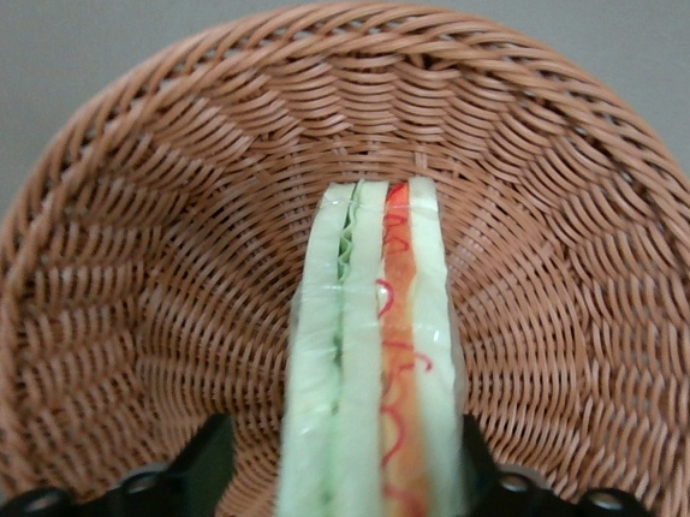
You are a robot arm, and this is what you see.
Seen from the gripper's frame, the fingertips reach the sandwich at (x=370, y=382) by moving 9 millimetres right, 25 millimetres up and 19 millimetres back.
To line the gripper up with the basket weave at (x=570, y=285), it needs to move 100 millimetres right.
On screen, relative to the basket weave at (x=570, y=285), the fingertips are lower.
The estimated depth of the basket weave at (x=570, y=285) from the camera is 215 millimetres.
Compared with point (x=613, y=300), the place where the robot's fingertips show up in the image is lower.
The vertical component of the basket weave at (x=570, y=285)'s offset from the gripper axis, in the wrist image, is 41 millimetres up.
